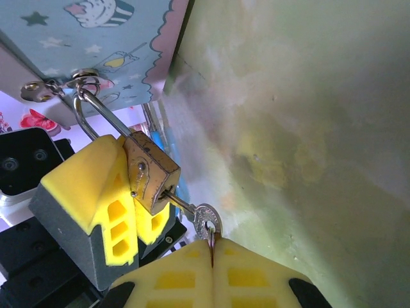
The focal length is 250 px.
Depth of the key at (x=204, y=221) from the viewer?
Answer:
0.09 metres
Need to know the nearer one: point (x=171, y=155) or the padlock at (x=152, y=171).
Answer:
the padlock at (x=152, y=171)
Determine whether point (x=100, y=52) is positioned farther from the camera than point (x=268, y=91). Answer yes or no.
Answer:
yes
